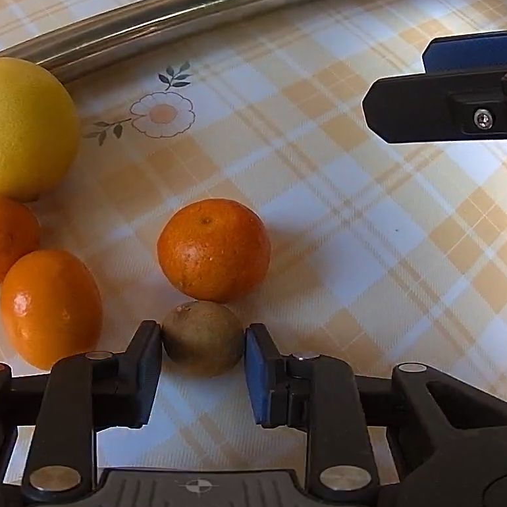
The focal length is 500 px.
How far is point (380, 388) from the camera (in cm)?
9.6
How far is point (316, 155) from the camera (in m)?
0.22
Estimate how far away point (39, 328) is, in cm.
14.6
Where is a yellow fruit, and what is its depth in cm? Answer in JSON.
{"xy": [9, 123], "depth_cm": 16.7}
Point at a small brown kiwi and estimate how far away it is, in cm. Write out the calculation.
Position in the image: (203, 334)
Edges: (202, 301), (202, 376)
Apparent size = 376 - 301 = 75 px
Physical size ≈ 2.4 cm
Depth = focal length · physical size / apparent size = 500 · 2.4 / 75 = 16.0 cm
